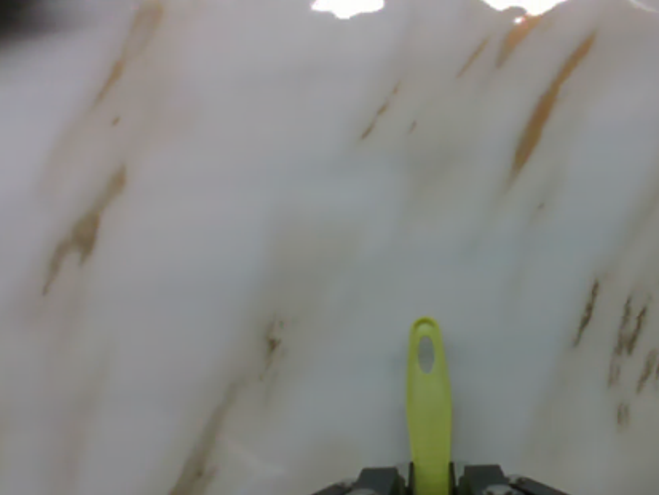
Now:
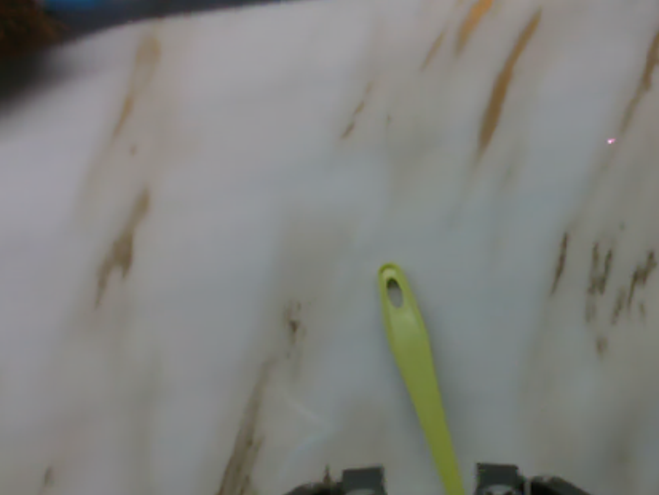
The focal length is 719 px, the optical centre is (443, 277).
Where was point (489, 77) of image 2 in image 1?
[531, 96]
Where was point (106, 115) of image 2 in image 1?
[89, 77]
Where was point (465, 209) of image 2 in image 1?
[486, 239]
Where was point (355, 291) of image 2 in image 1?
[349, 316]
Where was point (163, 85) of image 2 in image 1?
[161, 52]
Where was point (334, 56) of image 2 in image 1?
[361, 48]
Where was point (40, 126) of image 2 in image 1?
[11, 79]
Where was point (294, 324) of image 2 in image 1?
[273, 343]
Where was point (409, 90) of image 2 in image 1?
[440, 97]
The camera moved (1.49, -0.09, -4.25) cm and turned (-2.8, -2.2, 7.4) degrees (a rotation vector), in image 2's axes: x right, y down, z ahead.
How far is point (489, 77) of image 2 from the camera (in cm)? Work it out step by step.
Match in image 1: (531, 96)
Lens distortion: small
With the camera's turn undone = (531, 96) rotated by (2.8, 2.2, -7.4) degrees = (534, 45)
Parallax in x = 534 - 489 = 45 px
Pixels from centre = 534 - 443 = 91 px
Depth = (focal length * move right - pixels from centre * move ahead) / parallax = (719 * 1.49 - 91 * (-4.25)) / 45 = (1071.31 - (-386.75)) / 45 = 1458.06 / 45 = 32.4 cm
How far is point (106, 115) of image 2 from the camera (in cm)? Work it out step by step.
Match in image 1: (89, 77)
Lens distortion: small
With the camera's turn undone = (89, 77) rotated by (2.8, 2.2, -7.4) degrees = (93, 88)
Parallax in y = 88 - 115 = -27 px
Pixels from centre = 88 - 277 = -189 px
Depth = (focal length * move down - pixels from centre * move ahead) / parallax = (719 * (-0.09) - (-189) * (-4.25)) / (-27) = (-64.71 - 803.25) / (-27) = -867.96 / (-27) = 32.1 cm
